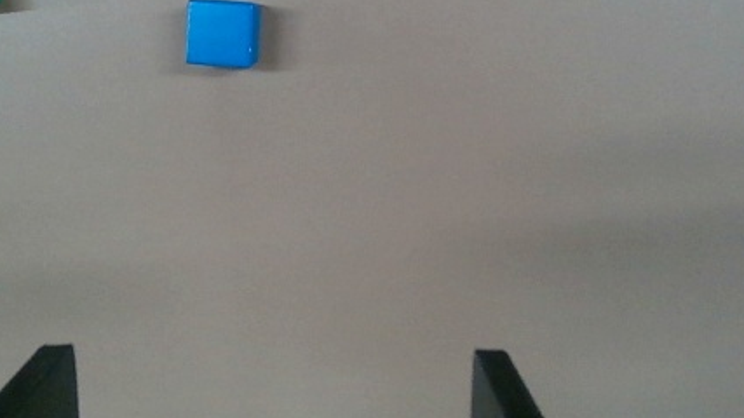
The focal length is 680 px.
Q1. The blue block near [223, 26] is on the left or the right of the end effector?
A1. left

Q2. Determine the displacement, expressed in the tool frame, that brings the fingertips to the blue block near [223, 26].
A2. 6.3 cm to the left; 9.0 cm up; 35.3 cm forward

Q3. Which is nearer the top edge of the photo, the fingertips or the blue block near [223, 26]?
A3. the blue block near [223, 26]

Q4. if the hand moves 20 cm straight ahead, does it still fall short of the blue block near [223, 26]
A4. yes

